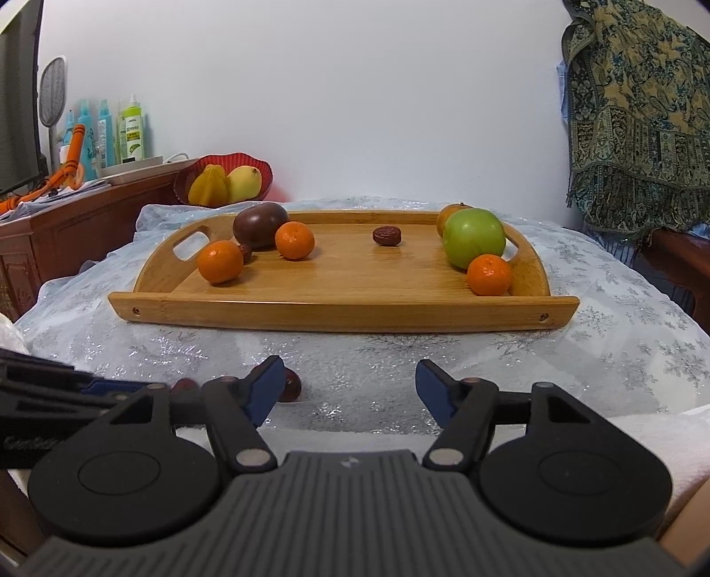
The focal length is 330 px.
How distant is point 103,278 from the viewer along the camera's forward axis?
0.341 m

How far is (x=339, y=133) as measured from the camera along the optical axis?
0.714 m

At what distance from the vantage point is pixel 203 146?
76.8 centimetres

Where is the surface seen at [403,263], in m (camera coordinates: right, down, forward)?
(0.050, -0.019, 0.316)

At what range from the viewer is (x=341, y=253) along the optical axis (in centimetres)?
34.7

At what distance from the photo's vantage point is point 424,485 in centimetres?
4.8

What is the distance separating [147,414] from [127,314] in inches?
8.40

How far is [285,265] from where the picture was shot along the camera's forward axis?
12.68 inches

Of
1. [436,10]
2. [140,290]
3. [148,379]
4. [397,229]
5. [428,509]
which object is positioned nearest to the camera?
[428,509]

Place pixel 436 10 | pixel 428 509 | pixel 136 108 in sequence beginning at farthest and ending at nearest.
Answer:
pixel 136 108
pixel 436 10
pixel 428 509

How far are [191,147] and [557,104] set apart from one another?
3.103 feet

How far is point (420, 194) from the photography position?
0.745 metres

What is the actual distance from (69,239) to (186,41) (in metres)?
0.650

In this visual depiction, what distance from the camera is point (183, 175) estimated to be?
645 mm

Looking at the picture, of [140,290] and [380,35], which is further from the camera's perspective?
[380,35]

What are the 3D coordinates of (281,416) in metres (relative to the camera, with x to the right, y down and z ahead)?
(-0.038, 0.072, 0.167)

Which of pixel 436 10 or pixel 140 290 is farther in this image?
pixel 436 10

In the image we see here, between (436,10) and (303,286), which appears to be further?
(436,10)

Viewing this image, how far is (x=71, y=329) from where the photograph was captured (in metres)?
0.234

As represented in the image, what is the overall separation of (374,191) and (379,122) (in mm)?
164

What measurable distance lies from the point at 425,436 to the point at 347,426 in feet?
0.134

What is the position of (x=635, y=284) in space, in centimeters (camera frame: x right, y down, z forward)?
(35.9, 0.2, 30.4)

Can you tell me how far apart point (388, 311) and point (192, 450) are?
17.4 centimetres
